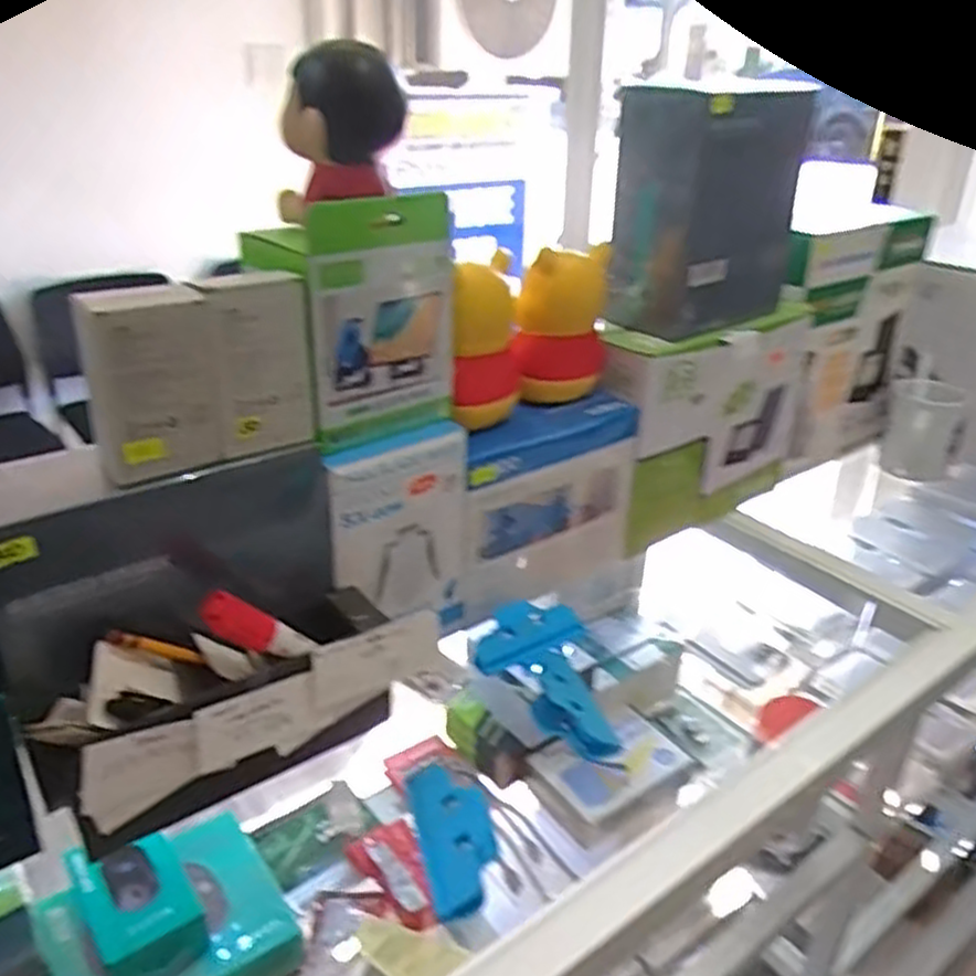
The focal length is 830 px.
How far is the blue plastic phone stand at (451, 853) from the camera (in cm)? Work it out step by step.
Edges: (432, 763), (470, 914)
True size ≈ 9.4 cm
Apparent size = √((470 - 432)² + (914 - 763)²) = 156 px
Distance = focal length · true size / apparent size = 830 · 9.4 / 156 = 50.0 cm
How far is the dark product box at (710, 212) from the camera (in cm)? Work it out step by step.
Edges: (679, 83), (679, 341)
True size ≈ 23.5 cm
Apparent size = 341 - 83 = 258 px
Distance = focal length · true size / apparent size = 830 · 23.5 / 258 = 75.6 cm
